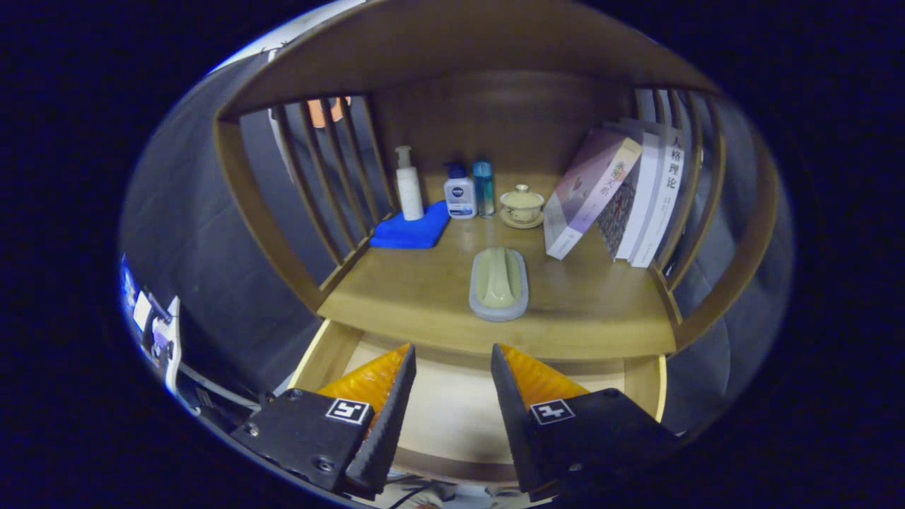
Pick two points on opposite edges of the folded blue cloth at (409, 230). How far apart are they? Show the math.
Real span ≈ 16.4 cm
Edges: (370, 242), (448, 220)
Span in pixels = √((448 − 370)² + (242 − 220)²) = 81 px
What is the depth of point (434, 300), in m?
0.303
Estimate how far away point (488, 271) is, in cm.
27.0
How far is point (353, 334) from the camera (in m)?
0.362
